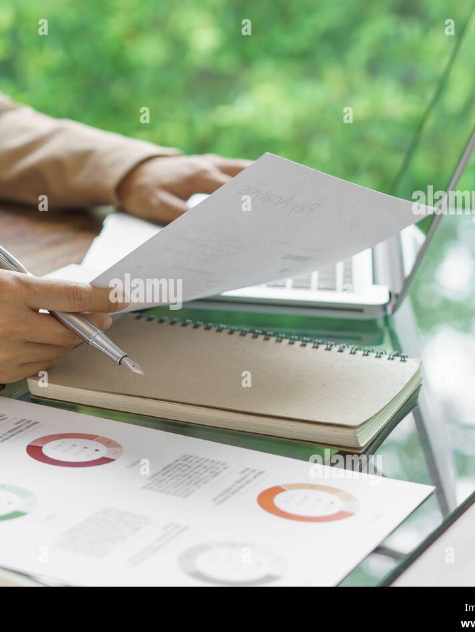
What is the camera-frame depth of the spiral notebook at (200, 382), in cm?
74.2
